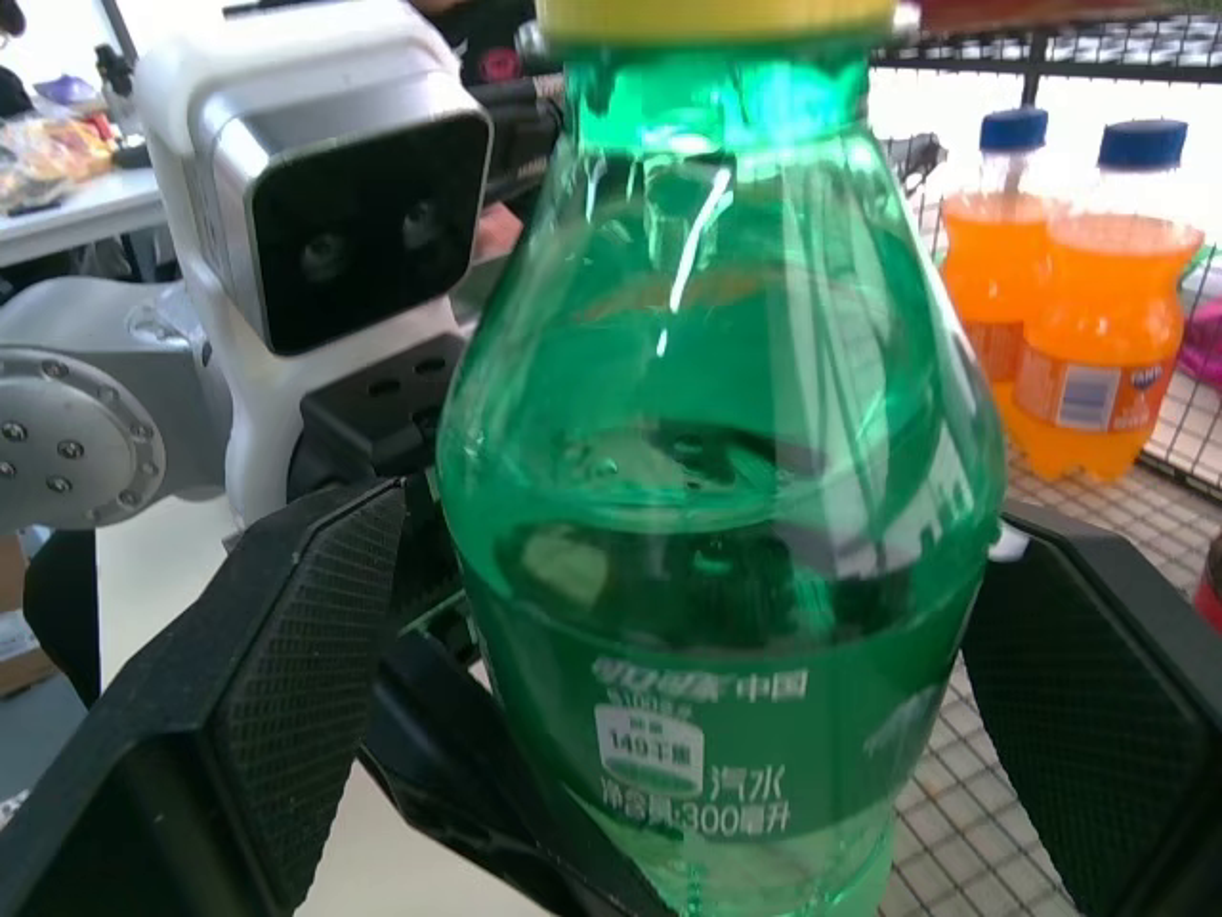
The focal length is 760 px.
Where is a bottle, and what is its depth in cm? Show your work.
Position in the image: (1096, 363)
Endpoints: (1071, 470), (1154, 120)
Size in the image = sqrt((1154 - 1071)**2 + (470 - 120)**2) = 360 px
Real size ~ 15.3 cm
Distance = focal length * real size / size in the image = 760 * 15.3 / 360 = 32.3 cm
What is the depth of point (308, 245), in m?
0.110
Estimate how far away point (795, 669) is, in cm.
6.7
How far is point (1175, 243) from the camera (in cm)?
29.5
